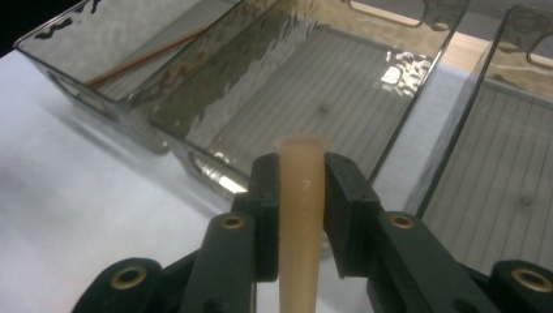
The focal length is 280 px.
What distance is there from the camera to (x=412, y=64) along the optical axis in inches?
12.34

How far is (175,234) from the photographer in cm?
23.1

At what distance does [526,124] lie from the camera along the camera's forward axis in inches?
10.33

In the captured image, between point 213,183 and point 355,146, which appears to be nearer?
point 213,183

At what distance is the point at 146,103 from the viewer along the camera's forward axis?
0.734 feet

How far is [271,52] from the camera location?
0.301m

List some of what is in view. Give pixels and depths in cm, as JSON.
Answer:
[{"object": "pale tan handle", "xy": [300, 215], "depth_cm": 8.4}]

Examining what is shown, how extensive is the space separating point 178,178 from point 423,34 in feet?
0.957

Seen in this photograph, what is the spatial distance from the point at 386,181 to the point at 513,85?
17.9 cm

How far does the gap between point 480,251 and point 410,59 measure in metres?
0.212

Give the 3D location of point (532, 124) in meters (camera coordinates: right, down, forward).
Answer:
(0.240, -0.031, 0.262)

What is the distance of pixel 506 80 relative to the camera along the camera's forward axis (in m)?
0.285

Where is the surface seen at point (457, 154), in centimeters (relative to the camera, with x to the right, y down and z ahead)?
(16.2, -0.3, 25.0)

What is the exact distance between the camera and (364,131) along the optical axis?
27.0 cm

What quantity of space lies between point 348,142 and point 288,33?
5.58 inches

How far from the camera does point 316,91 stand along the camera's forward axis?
30.1 cm

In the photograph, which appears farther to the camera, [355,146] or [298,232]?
[355,146]

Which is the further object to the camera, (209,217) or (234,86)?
(234,86)
